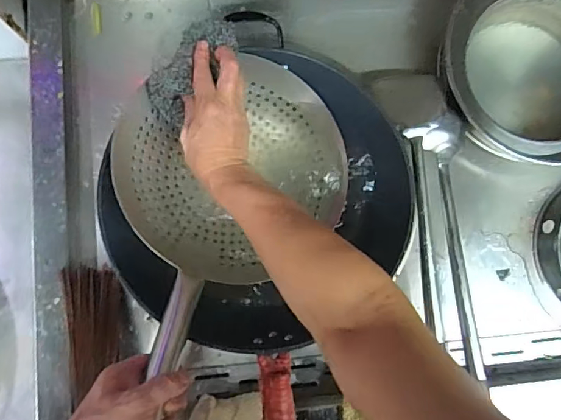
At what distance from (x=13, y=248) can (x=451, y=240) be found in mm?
649

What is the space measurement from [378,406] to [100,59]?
0.66 metres

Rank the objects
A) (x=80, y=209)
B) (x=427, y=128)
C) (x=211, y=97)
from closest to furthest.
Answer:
(x=211, y=97) < (x=427, y=128) < (x=80, y=209)

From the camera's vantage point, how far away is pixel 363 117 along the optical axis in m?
0.64

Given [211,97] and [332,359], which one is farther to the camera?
[211,97]

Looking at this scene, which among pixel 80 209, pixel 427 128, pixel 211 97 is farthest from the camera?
pixel 80 209

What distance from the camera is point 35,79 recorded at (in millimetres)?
690

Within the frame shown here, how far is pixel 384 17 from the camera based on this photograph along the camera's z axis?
793 mm

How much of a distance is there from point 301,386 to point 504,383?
11.36 inches

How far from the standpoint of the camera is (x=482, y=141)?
67.6cm

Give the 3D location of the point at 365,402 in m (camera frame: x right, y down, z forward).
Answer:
(0.065, 0.145, 0.359)

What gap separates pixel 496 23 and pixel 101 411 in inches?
28.75

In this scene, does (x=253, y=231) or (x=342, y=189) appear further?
(x=342, y=189)

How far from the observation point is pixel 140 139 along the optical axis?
0.62 m

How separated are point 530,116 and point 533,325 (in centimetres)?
32.1

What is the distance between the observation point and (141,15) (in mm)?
765

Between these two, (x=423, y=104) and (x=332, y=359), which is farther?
(x=423, y=104)

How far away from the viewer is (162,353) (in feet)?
1.63

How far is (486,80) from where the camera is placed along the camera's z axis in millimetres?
747

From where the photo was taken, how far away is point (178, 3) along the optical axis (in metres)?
0.77

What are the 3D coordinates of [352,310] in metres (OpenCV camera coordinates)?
(0.062, 0.086, 0.408)

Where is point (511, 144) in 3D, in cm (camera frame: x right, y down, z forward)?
(33.1, -9.3, 67.4)

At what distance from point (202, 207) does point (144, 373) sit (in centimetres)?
24.6
